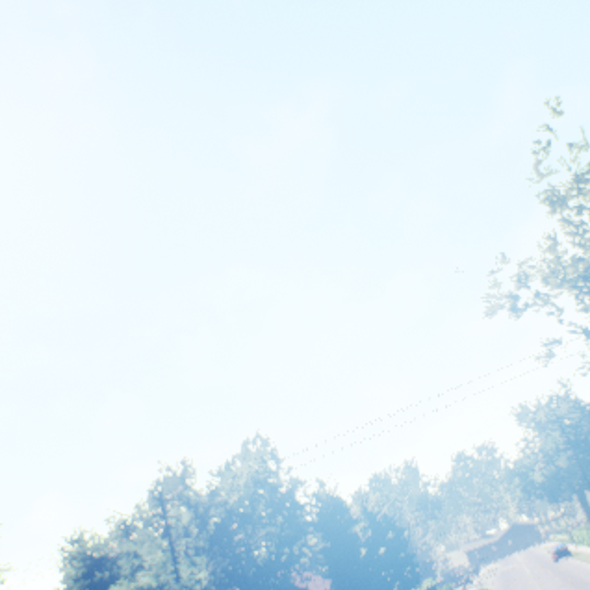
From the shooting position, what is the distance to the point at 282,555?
34.9m

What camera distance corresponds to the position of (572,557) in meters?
56.7

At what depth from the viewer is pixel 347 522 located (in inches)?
1262

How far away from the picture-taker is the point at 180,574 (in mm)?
28584

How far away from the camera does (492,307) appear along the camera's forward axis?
36983mm

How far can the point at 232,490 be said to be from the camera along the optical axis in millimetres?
33230

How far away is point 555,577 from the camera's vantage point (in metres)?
44.5

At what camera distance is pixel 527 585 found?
4723 cm

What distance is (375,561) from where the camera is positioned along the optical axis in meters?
34.1
